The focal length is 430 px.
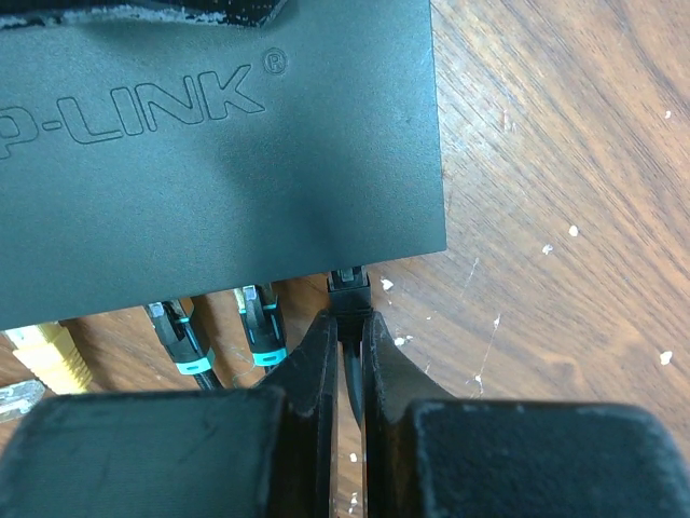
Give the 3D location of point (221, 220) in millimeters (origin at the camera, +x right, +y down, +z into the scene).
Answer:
(-34, -11, 108)

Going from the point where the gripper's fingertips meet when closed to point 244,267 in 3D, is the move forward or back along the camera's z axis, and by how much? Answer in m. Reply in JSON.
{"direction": "back", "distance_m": 0.035}

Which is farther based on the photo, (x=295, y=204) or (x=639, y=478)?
(x=295, y=204)

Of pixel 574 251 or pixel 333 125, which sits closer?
pixel 333 125

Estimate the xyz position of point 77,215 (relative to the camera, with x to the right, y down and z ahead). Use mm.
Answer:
(-68, -12, 103)

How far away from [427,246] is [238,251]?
5.1 centimetres

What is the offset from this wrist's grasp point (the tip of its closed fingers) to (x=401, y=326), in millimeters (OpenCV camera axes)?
(19, 5, 9)

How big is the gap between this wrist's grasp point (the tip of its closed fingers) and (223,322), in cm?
4.5

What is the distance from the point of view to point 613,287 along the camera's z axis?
0.524 feet

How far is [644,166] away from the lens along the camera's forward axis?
0.456 feet

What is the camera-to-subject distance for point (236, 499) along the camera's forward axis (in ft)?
0.10

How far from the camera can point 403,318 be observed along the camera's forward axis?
15.7 centimetres

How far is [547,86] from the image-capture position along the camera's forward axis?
125 millimetres

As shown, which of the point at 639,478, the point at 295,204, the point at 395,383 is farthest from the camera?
the point at 295,204

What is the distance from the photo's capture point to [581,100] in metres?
0.13

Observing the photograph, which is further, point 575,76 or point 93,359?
point 93,359

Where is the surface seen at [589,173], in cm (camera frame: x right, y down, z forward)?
(7.8, -3.0, 13.9)

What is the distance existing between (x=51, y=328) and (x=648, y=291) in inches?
8.27

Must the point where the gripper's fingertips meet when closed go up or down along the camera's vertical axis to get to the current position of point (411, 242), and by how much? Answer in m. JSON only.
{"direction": "up", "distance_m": 0.024}

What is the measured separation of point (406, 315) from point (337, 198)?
64mm

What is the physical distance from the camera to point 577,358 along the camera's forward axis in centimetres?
17.4

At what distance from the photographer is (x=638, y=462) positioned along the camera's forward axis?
31 mm

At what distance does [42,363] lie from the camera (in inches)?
5.16

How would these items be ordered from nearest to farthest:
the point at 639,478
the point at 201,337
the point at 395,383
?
the point at 639,478
the point at 395,383
the point at 201,337

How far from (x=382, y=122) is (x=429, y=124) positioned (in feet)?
0.04

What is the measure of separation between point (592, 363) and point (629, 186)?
0.08 m

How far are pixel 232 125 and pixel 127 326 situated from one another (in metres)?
0.09
